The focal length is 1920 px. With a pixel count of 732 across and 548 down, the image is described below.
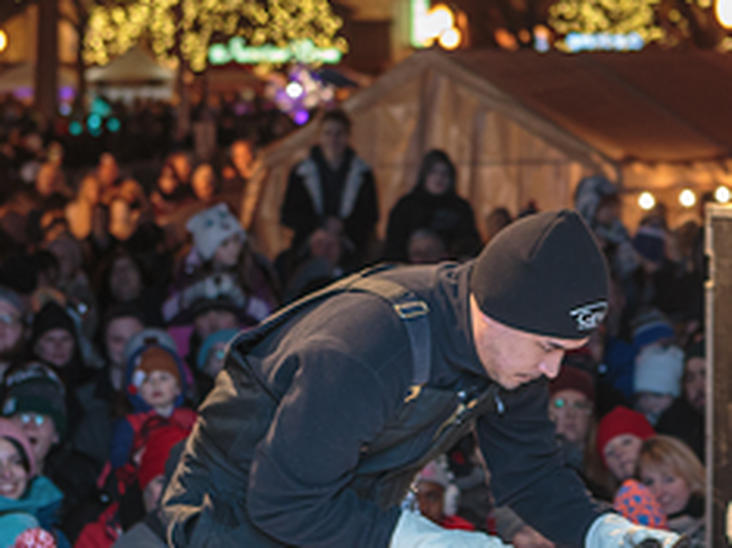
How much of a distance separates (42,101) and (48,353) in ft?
90.3

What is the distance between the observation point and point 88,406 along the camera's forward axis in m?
9.16

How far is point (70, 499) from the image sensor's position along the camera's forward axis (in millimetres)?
8240

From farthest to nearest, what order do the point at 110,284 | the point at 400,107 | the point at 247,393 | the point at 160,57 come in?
1. the point at 160,57
2. the point at 400,107
3. the point at 110,284
4. the point at 247,393

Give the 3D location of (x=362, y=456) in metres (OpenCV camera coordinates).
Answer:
(-0.01, 0.40, 4.24)

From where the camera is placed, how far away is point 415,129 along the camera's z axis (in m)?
17.7

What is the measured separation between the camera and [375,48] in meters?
73.2

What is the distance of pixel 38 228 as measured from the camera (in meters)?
15.6

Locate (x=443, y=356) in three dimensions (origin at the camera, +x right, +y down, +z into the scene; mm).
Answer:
(170, 179, 4175)

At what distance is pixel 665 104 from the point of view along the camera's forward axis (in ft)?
59.4

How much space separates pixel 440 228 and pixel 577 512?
8.37 m

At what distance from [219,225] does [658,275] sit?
9.35 ft

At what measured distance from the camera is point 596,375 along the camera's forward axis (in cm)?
1020

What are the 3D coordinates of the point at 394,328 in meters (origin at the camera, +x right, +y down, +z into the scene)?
(0.06, 0.11, 4.07)

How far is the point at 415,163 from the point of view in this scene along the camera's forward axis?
17637 mm

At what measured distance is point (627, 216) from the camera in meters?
16.6

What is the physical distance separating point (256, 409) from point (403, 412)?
321 mm

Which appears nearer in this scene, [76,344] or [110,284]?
[76,344]

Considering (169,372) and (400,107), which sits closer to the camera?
(169,372)

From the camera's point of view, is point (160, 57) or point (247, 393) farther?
point (160, 57)

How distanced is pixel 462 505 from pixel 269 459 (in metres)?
4.17

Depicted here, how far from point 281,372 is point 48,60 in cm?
3527

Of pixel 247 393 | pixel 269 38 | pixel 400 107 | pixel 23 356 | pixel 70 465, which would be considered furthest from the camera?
pixel 269 38
